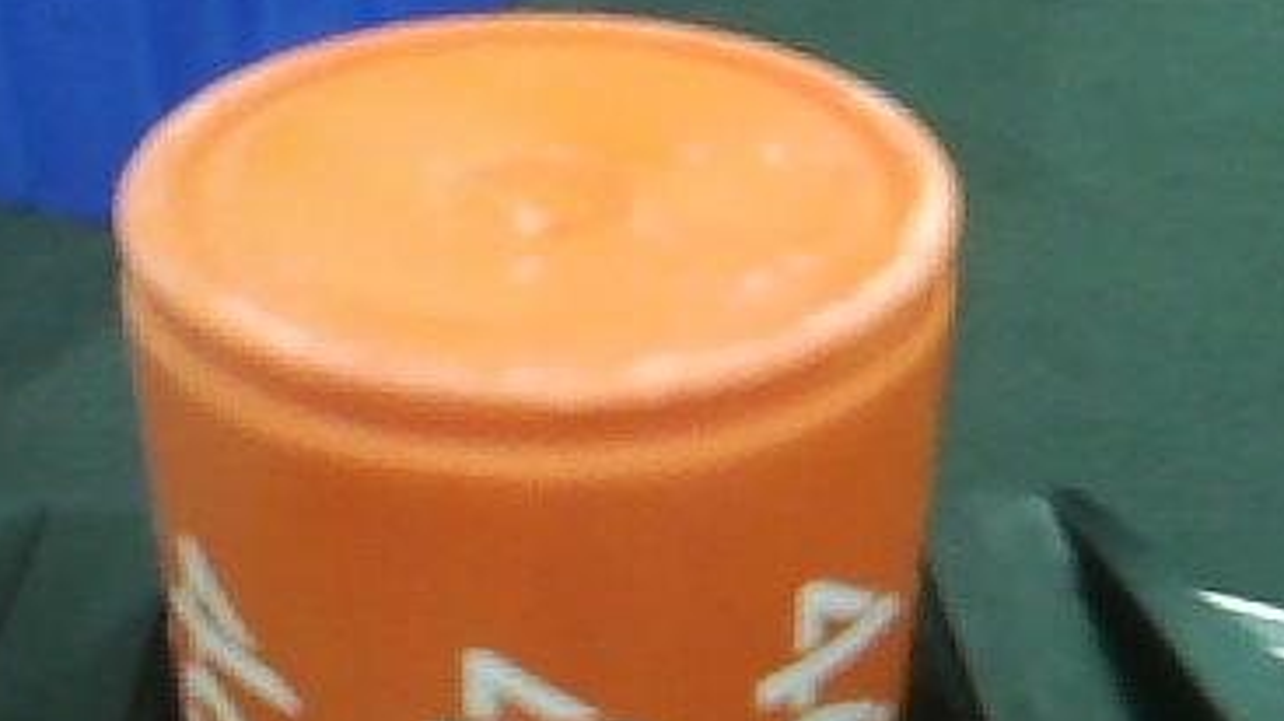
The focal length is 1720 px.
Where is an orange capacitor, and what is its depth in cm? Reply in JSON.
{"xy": [540, 414], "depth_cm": 7.6}
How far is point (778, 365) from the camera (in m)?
0.079
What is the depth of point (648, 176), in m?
0.095
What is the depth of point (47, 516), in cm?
11.1
